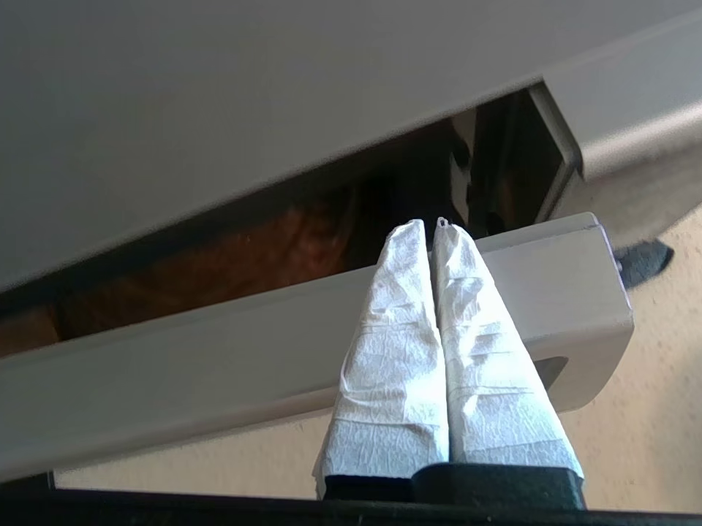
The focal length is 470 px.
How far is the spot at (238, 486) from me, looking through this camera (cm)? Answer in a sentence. Along the camera's viewing axis, the spot at (238, 486) is 39.2 centimeters out.
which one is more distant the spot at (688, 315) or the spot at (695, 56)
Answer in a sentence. Looking at the spot at (688, 315) and the spot at (695, 56), the one further back is the spot at (688, 315).
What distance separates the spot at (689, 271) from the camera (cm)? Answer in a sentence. As far as I can tell, the spot at (689, 271) is 35.0 centimeters from the camera.
